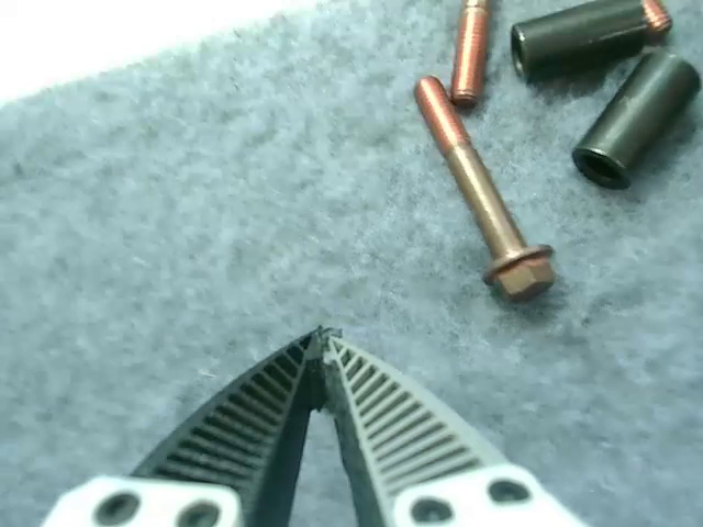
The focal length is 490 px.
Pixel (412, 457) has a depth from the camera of 8.6 cm.
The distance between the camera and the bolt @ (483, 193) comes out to 14.1 cm.
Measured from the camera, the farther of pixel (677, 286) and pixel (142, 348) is pixel (142, 348).
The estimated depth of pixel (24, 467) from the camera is 17.4 cm.
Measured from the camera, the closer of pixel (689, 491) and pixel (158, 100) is pixel (689, 491).
